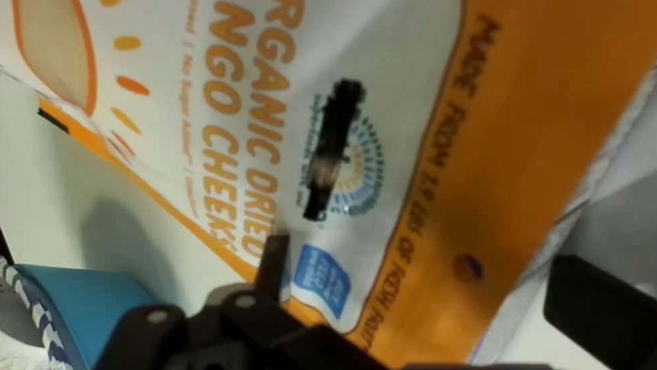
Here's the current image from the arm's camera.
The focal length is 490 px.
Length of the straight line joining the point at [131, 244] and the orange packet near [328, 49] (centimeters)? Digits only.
29
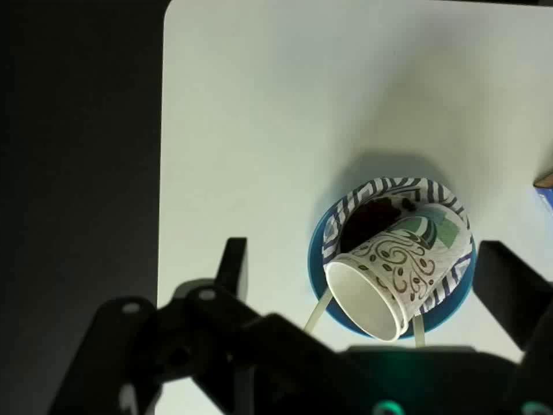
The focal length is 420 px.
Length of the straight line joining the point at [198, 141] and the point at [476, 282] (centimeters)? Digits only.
41
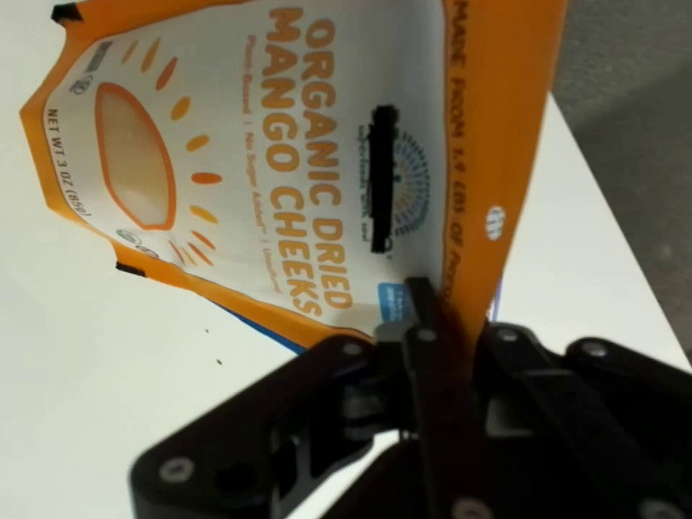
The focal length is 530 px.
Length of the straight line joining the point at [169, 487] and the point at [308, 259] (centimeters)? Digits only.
9
